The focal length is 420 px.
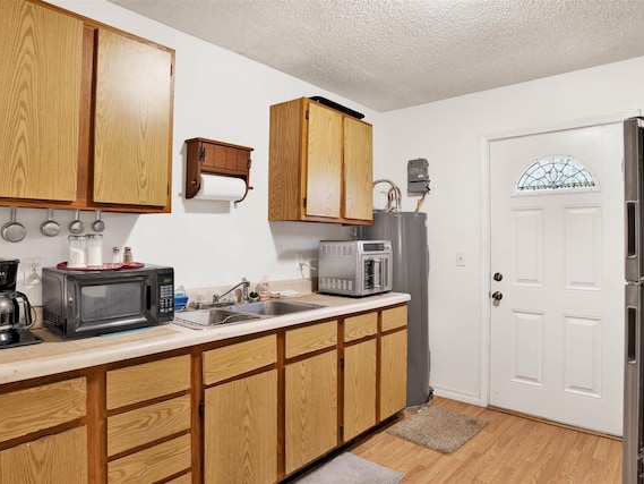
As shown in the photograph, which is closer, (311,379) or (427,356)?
(311,379)

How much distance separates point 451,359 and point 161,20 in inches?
124

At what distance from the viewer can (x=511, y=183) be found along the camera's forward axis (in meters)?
3.22

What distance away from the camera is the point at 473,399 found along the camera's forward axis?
11.0 feet

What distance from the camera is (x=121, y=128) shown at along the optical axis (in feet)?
6.35

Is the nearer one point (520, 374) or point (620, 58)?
point (620, 58)

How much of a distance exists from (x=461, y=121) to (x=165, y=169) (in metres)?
2.43

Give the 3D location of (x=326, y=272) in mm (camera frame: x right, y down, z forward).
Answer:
(35, 222, 3073)

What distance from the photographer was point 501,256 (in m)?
3.28

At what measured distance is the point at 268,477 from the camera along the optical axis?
2.12 meters

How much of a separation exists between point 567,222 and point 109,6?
10.1 feet

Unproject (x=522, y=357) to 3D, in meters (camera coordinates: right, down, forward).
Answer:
(1.52, 0.88, 3.16)

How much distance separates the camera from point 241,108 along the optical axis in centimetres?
278

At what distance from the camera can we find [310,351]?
234 centimetres

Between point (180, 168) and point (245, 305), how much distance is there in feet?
2.89

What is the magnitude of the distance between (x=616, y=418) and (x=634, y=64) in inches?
91.3

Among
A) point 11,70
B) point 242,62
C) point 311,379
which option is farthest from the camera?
point 242,62

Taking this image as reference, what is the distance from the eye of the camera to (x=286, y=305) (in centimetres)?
266

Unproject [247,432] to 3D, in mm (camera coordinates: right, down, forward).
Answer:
(-351, 898, 2019)

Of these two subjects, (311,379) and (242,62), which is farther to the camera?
(242,62)

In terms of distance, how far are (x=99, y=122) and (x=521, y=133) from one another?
9.16ft

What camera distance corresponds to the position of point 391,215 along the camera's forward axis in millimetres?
3272

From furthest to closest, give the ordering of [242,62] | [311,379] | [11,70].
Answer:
[242,62] → [311,379] → [11,70]
